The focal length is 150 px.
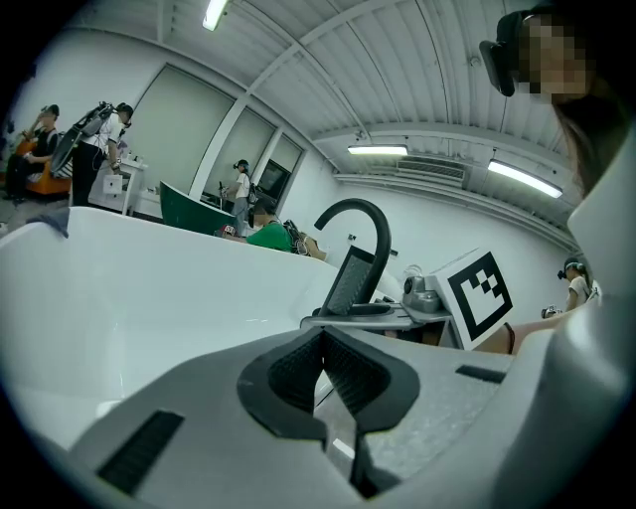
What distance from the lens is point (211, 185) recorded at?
240.1cm

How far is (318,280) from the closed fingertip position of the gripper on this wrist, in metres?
1.107

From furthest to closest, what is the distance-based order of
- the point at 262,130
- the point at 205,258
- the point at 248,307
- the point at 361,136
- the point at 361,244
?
the point at 361,244, the point at 262,130, the point at 361,136, the point at 248,307, the point at 205,258

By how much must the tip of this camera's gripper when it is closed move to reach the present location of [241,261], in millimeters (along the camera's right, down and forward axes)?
(-436, -6, 667)

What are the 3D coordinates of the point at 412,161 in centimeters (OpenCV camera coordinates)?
(178.9, -175.9, 233.6)

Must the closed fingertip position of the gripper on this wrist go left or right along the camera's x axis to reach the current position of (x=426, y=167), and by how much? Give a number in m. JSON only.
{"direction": "right", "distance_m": 2.027}

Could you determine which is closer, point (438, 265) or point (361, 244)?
point (438, 265)

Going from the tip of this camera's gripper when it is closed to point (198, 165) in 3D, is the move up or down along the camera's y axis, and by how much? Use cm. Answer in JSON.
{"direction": "up", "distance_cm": 164.7}

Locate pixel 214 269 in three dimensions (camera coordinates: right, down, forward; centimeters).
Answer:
(-53.7, 8.5, 67.5)

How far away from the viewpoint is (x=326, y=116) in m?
2.324

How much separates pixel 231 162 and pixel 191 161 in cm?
77.2

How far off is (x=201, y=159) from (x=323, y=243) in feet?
11.891

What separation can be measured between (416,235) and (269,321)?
3336 millimetres

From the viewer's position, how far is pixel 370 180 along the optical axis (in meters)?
3.458

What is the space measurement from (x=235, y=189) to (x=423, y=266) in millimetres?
4115

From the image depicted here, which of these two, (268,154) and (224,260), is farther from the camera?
(268,154)

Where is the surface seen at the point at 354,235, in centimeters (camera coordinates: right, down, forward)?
(93.4, -48.8, 392.8)

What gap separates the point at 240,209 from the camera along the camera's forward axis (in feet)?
7.987

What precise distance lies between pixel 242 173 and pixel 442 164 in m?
3.678

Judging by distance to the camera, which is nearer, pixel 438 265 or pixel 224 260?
pixel 224 260

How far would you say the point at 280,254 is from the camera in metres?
0.954

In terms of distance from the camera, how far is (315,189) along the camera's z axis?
12.740 ft

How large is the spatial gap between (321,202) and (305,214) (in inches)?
24.74

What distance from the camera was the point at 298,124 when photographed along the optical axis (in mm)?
2681

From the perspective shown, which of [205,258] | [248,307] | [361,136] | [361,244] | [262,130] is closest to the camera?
[205,258]

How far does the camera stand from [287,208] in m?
3.550

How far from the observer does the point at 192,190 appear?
6.734ft
